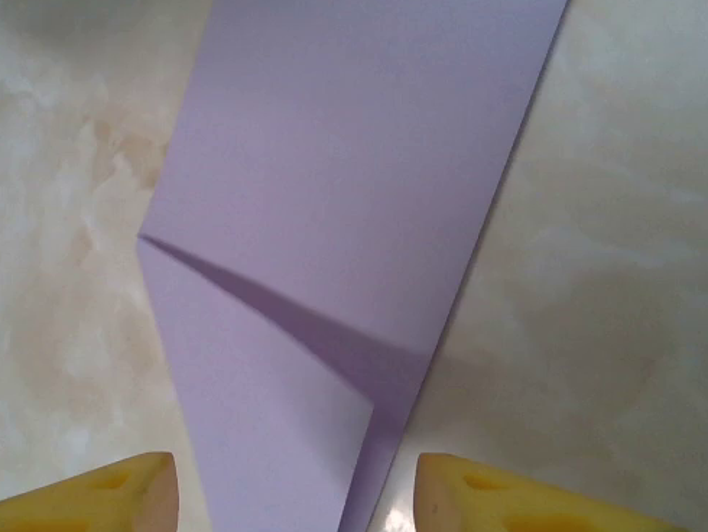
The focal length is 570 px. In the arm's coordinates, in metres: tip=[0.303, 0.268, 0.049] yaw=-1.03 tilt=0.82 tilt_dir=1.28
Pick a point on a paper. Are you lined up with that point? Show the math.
Paper: pixel (367, 132)
Going straight down, the gripper lands at: (396, 446)
Error right in the picture: about -0.004 m
Error up in the picture: about 0.071 m
Picture right, in the arm's axes = (cos(yaw), sin(yaw)) = (cos(-1.03), sin(-1.03)) = (0.515, -0.857)
Picture up, in the arm's axes = (-sin(yaw), cos(yaw)) = (0.857, 0.515)
Move = error right * picture right + error up * picture up = -0.004 * (0.515, -0.857) + 0.071 * (0.857, 0.515) = (0.059, 0.040) m
Target = tip + move = (0.303, 0.268) + (0.059, 0.040) = (0.362, 0.308) m
Distance to move = sqrt(0.059^2 + 0.040^2) = 0.071 m
Lined up (within 0.02 m)? 0.071 >= 0.02, so no
